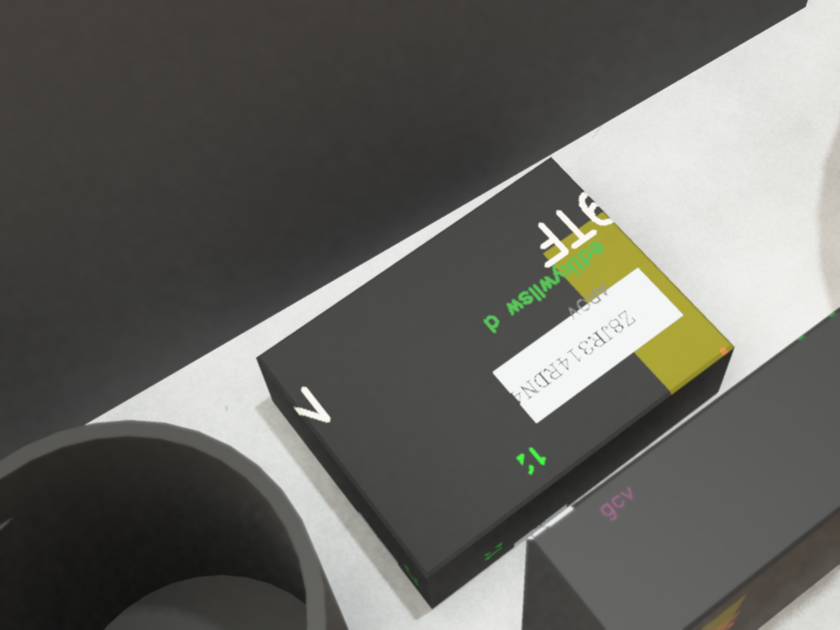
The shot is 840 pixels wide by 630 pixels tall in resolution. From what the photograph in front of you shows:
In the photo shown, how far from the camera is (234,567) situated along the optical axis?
306 mm

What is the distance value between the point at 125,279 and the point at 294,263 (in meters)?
0.049

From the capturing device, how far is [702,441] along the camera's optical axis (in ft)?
0.769

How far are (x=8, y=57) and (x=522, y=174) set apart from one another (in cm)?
16.6

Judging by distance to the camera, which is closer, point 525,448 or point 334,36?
point 334,36

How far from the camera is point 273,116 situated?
28.0cm

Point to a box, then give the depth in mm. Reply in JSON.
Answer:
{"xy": [494, 376], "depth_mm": 306}

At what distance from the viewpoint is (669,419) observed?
0.319m

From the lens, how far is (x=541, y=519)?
31.3 cm

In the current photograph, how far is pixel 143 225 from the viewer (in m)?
0.284

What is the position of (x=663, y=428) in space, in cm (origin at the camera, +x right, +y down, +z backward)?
(5.8, 2.7, -32.2)

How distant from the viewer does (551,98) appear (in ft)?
1.116

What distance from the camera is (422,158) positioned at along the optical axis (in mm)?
327

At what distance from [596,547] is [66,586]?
11.6 cm

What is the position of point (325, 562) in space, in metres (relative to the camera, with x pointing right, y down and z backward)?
(-0.022, 0.058, -0.317)

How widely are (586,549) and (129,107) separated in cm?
11.6

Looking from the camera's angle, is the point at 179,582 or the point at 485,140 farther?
the point at 485,140

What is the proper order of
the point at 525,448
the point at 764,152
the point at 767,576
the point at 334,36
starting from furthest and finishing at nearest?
the point at 764,152 → the point at 525,448 → the point at 334,36 → the point at 767,576
